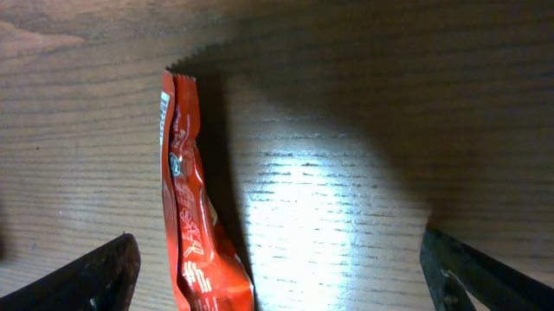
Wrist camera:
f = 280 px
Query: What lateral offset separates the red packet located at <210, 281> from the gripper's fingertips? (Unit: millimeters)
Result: left by 25 millimeters
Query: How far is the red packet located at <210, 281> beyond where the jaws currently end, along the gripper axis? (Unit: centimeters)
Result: 0.7 centimeters
